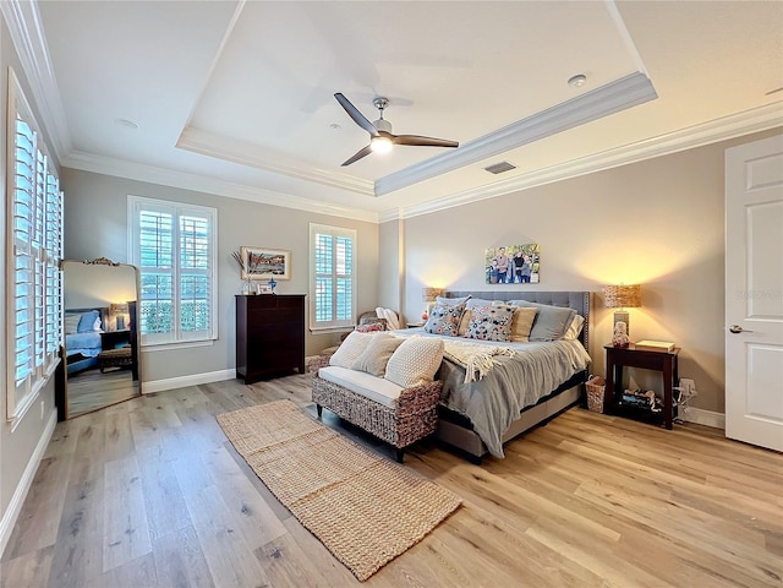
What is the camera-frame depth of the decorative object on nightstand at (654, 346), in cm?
322.1
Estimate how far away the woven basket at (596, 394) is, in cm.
350.0
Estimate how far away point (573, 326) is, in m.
3.68
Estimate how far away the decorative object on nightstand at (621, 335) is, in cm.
334.8
